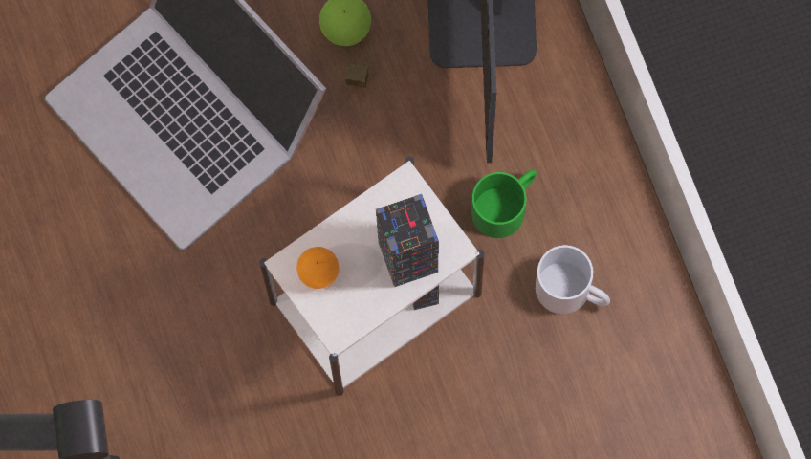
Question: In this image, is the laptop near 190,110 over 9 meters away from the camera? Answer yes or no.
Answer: no

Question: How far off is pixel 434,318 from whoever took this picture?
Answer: Around 4.40 meters.

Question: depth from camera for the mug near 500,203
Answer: 4.45 meters.

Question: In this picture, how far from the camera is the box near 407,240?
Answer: About 3.97 meters.

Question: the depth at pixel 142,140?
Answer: The camera is 4.48 meters from pixel 142,140.

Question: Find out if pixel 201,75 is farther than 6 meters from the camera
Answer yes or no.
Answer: no

